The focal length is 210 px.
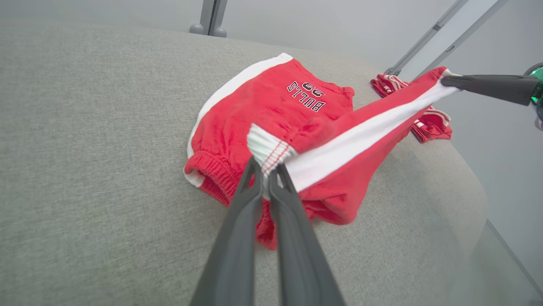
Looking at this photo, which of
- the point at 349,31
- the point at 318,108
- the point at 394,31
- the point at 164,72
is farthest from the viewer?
the point at 394,31

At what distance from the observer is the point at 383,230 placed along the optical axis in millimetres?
239

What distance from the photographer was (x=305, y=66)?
0.39m

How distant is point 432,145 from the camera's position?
414mm

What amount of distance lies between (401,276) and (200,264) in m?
0.21

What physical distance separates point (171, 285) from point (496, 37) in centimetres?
133.7

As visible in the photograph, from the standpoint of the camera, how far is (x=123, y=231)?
0.463 feet

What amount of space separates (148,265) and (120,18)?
1.938 feet

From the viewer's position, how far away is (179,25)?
1.811 ft

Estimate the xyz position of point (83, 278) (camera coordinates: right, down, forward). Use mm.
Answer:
(-115, 81, 120)

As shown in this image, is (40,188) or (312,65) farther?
(312,65)

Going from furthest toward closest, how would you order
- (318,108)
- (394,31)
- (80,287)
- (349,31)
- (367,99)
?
(394,31), (349,31), (367,99), (318,108), (80,287)

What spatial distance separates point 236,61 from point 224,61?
0.82 inches

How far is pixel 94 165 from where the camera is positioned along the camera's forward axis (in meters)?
0.16

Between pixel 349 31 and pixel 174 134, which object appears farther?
pixel 349 31

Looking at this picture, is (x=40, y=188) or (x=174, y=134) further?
(x=174, y=134)

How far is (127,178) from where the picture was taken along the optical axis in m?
0.16

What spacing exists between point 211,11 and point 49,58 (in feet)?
1.51

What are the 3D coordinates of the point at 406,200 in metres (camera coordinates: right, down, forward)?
(0.187, 0.074, 0.283)

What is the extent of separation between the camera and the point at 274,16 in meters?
0.64

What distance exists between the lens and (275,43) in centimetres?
72.3

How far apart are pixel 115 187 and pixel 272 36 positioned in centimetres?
69.2

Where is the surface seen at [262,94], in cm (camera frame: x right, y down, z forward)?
(-1.1, -6.7, 26.2)
